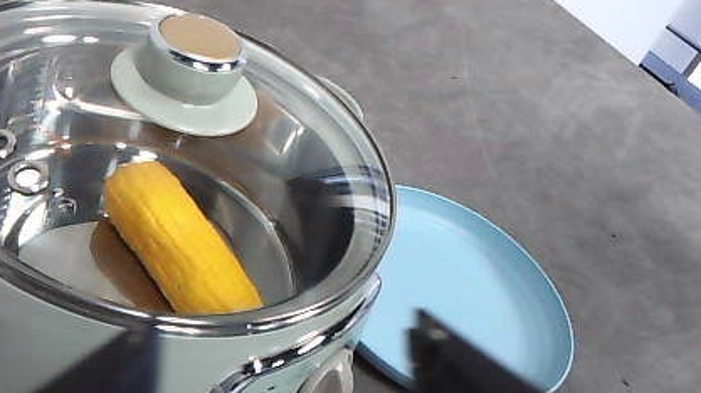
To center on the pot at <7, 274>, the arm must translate left.
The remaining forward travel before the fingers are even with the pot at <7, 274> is 139 mm.
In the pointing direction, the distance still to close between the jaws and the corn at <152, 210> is 264 mm.
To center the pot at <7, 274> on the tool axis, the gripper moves 103 mm left and 60 mm down.
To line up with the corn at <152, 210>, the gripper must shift left.
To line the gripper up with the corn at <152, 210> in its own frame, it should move 72 mm left and 86 mm down.
